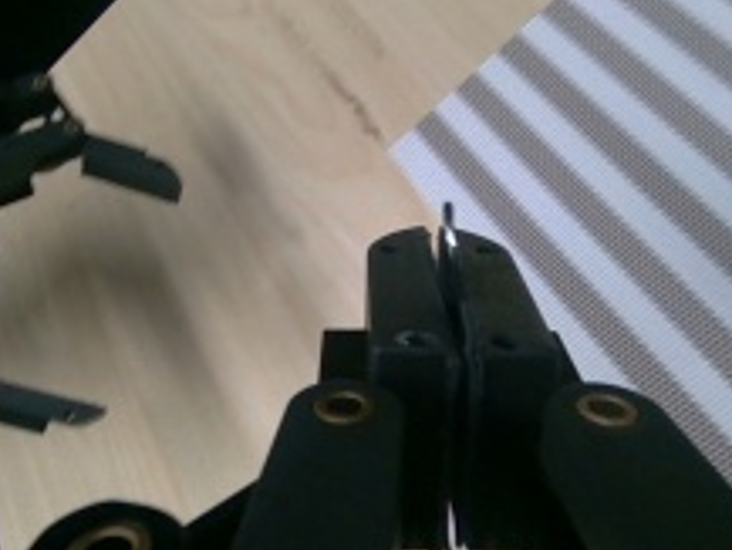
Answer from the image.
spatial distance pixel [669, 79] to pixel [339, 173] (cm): 13.6
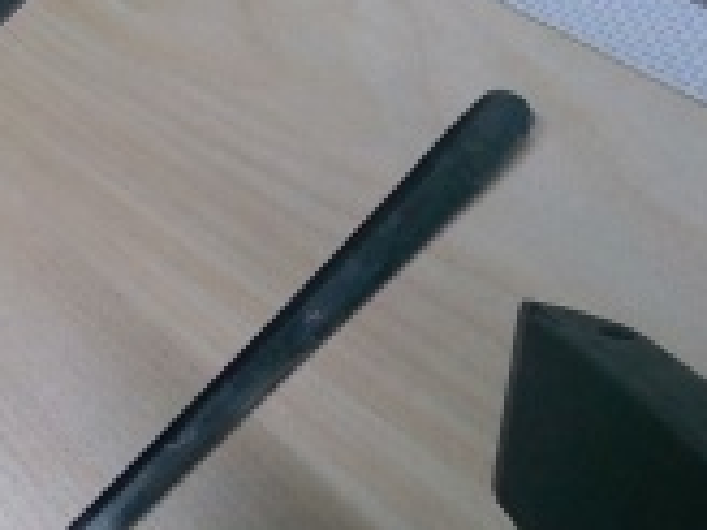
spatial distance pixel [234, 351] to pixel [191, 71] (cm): 5.5
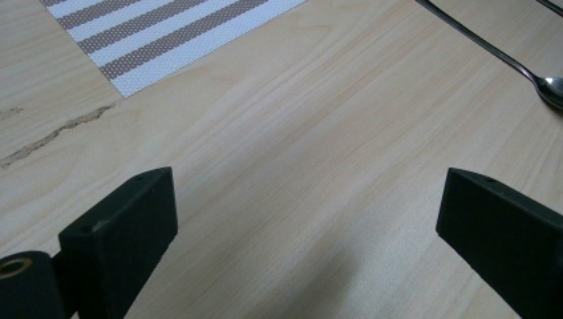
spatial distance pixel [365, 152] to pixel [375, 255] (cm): 5.4
